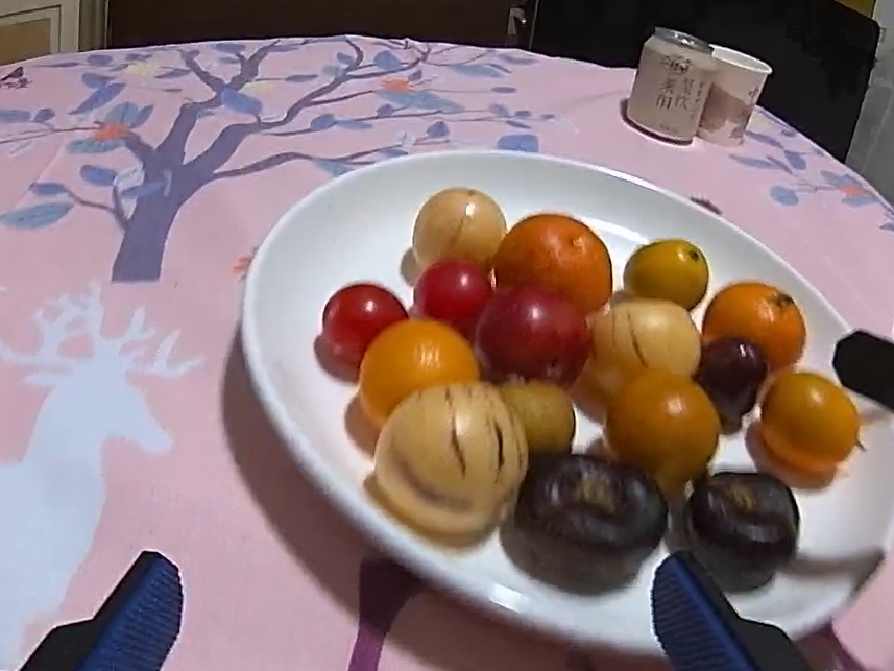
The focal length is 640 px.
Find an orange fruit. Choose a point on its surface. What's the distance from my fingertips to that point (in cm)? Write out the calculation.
Where the fingertips would meet: at (414, 556), depth ~ 13.1 cm
Orange fruit: at (560, 255), depth ~ 22.5 cm
Ahead = object depth - fingertip depth = 22.5 - 13.1 = 9.4 cm
Right of the fingertips ~ 5.3 cm
Down from the fingertips ~ -8.3 cm
Straight-line distance = sqrt(ahead**2 + right**2 + down**2) = sqrt(9.4**2 + 5.3**2 + (-8.3)**2) = 13.6 cm
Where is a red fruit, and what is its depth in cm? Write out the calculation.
Position in the image: (531, 335)
Edge pixels: (477, 326), (589, 340)
Span in the image = sqrt((589 - 477)**2 + (340 - 326)**2) = 113 px
Actual span ~ 3.7 cm
Depth = focal length * actual span / span in the image = 640 * 3.7 / 113 = 21.0 cm
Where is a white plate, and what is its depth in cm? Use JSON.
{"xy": [352, 231], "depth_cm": 26.2}
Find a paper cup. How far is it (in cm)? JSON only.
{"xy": [740, 75], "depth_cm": 46.1}
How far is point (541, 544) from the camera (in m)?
0.162
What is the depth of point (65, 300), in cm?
23.8
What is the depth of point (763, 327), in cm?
22.4
